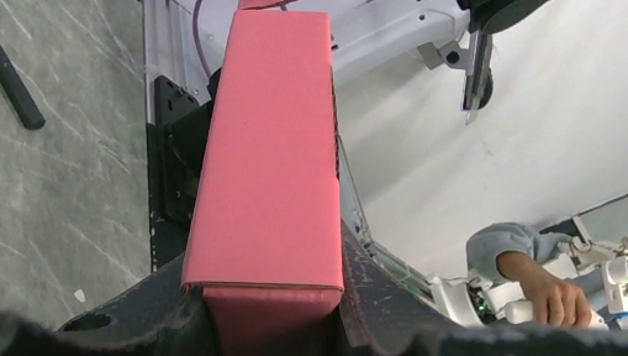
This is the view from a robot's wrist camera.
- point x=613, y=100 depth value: 169 cm
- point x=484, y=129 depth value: 165 cm
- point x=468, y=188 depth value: 196 cm
